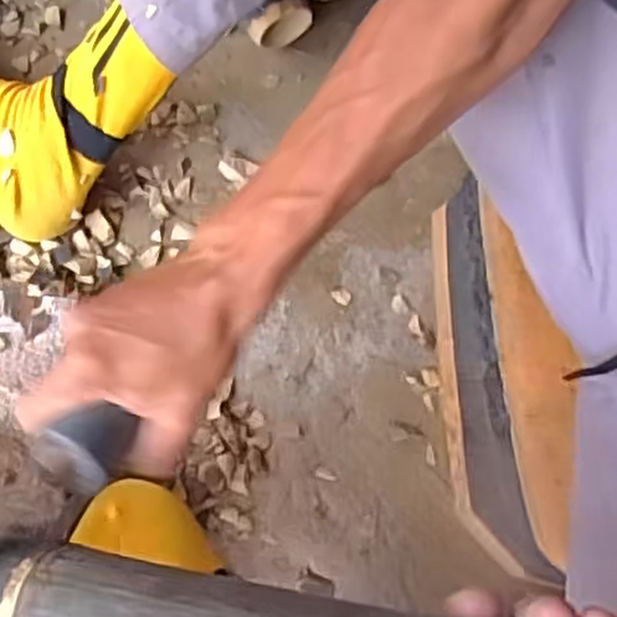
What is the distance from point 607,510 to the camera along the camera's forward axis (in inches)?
17.52

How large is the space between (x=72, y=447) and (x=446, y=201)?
405 mm

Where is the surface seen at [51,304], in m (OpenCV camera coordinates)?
(-0.170, -0.002, 0.509)

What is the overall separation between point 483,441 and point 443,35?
0.310 meters

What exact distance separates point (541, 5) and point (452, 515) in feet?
1.199

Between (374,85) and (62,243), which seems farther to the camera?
(62,243)

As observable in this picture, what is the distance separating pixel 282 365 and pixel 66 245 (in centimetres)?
18.5

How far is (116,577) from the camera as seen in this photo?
32.1cm

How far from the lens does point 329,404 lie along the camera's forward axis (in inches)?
24.01

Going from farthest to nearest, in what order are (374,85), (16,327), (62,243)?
(62,243) > (16,327) > (374,85)

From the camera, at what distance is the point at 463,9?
34.7 centimetres

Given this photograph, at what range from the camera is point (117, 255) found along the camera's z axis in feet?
1.962

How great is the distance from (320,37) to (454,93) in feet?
1.155

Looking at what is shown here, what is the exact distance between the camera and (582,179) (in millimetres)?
436

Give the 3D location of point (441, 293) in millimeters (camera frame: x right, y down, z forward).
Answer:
(95, -16, 644)

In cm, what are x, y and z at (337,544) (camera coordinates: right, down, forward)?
(1.2, 15.3, 58.4)

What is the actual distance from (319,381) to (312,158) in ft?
0.898

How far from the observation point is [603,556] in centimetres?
43.9

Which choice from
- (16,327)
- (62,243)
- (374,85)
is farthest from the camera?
(62,243)

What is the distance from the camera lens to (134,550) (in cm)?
46.5

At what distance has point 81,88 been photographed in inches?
20.17

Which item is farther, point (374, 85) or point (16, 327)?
point (16, 327)
